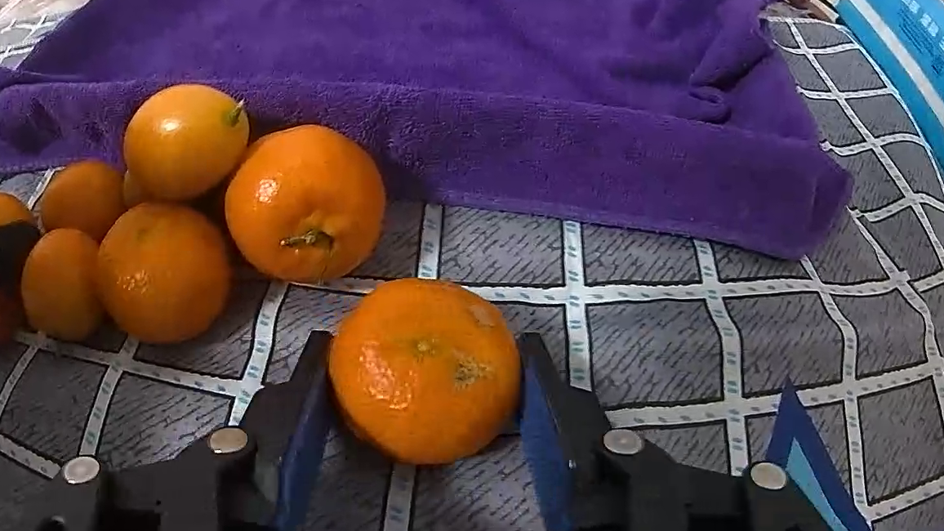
Determine the physical width of the biggest orange at <422, 357>. Roughly is fine.

4 centimetres

checking depth order, the biggest orange at <422, 357> or the purple towel at <590, 69> nearer the camera?

the biggest orange

